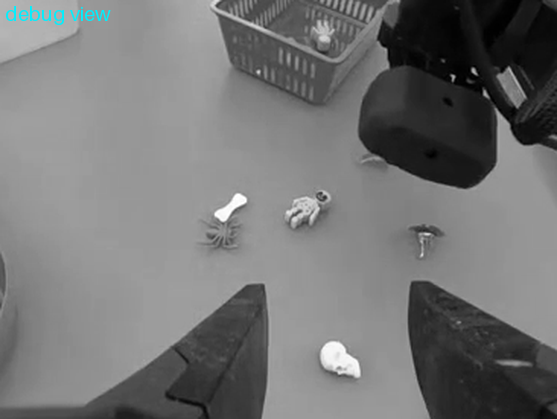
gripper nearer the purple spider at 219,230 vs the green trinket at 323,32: the purple spider
